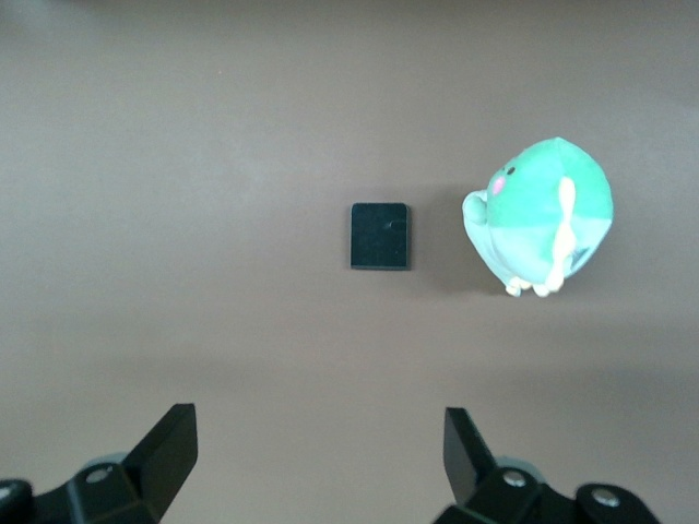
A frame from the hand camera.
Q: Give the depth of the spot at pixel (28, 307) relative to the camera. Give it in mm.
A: Around 632 millimetres.
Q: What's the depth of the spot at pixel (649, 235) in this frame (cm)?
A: Around 49.6 centimetres.
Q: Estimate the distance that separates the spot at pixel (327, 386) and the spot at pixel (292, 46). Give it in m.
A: ~0.452 metres
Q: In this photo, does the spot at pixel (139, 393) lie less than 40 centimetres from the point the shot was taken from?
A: no
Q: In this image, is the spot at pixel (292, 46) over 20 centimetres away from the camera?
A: yes
